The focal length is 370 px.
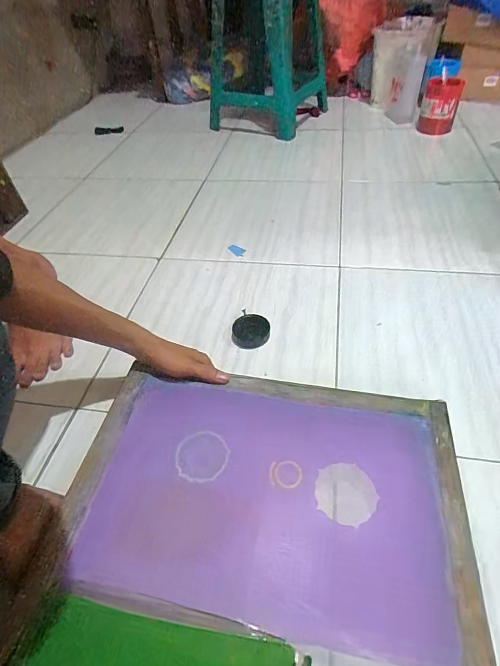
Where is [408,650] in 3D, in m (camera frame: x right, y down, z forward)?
(0.144, 0.290, 0.341)

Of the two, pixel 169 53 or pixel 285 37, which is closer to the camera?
pixel 285 37

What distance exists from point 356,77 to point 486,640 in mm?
1863

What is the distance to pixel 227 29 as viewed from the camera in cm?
115.8

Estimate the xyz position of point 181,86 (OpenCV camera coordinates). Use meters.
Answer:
(-0.268, -0.969, 1.469)

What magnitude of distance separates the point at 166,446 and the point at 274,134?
1.192 m

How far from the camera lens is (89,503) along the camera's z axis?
17.24 inches

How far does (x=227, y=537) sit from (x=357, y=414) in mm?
225

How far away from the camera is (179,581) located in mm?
382

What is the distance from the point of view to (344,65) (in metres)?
1.475

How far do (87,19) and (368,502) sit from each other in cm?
192.3

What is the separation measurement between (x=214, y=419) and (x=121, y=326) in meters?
0.180

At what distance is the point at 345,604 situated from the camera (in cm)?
36.8

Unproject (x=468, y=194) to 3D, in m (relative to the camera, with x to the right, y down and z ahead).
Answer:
(0.566, -0.359, 0.972)

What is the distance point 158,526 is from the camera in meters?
0.422

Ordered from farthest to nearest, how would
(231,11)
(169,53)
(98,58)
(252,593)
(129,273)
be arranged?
1. (98,58)
2. (169,53)
3. (231,11)
4. (129,273)
5. (252,593)

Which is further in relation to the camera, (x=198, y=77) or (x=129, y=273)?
(x=198, y=77)

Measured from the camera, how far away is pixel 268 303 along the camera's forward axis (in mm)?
735

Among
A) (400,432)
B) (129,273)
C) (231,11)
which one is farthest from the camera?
(231,11)

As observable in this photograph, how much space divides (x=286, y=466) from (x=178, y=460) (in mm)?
134

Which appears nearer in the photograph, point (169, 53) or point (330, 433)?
point (330, 433)

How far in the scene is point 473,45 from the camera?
3.933 ft

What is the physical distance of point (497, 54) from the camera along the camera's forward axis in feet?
4.134
